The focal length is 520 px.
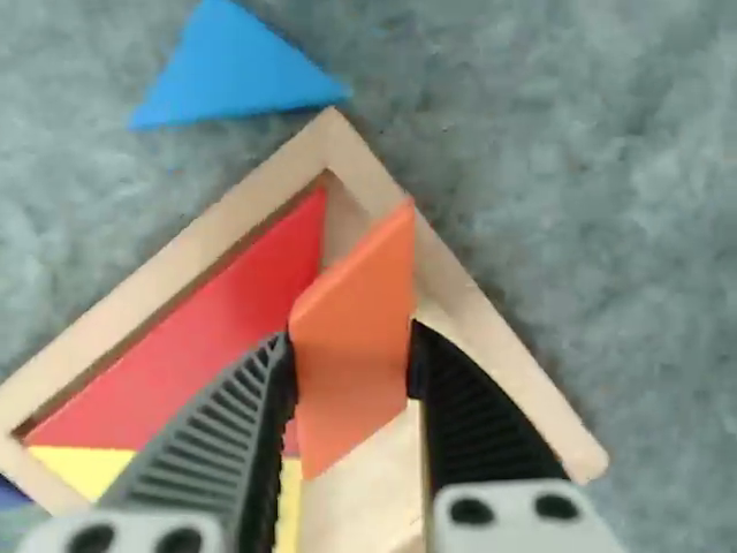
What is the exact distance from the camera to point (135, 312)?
133mm

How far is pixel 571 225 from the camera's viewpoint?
146mm

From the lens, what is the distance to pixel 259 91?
0.126 metres

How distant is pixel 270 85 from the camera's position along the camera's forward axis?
0.126 m

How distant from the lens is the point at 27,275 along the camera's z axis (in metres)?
0.141

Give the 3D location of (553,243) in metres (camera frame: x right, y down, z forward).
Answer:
(0.055, -0.008, 0.148)

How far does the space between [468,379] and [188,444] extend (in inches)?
2.13

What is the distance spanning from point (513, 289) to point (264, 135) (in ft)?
0.268

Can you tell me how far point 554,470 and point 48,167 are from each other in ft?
0.436

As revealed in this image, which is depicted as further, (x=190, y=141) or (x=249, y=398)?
(x=190, y=141)

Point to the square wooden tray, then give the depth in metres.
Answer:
(448, 288), 0.139 metres

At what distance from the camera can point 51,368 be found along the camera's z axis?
13.6 centimetres

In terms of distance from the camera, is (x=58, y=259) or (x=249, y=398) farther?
(x=58, y=259)

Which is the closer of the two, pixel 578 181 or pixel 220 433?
pixel 220 433

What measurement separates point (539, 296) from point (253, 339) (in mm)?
82

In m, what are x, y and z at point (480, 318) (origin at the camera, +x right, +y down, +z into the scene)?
(0.034, 0.013, 0.142)

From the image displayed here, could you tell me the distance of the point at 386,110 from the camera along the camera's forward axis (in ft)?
0.444

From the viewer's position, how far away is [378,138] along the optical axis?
13.7cm
